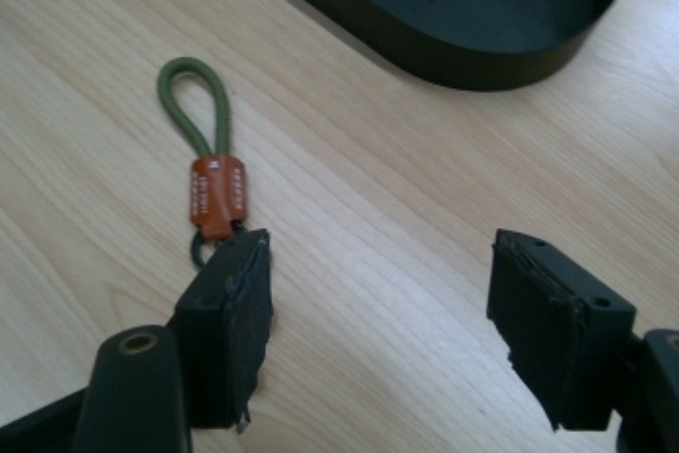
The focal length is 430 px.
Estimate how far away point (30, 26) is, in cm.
23.8
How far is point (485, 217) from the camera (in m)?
0.207
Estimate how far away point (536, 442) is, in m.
0.175
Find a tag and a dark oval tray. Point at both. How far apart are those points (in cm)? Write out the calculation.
Tag: at (217, 172), depth ~ 19.8 cm
Dark oval tray: at (443, 48), depth ~ 21.0 cm
Gap in the image plane ~ 12.4 cm
Depth gap = 21.0 - 19.8 = 1.2 cm
Distance = sqrt(gap in the image plane**2 + depth gap**2) = sqrt(12.4**2 + 1.2**2) = 12.5 cm
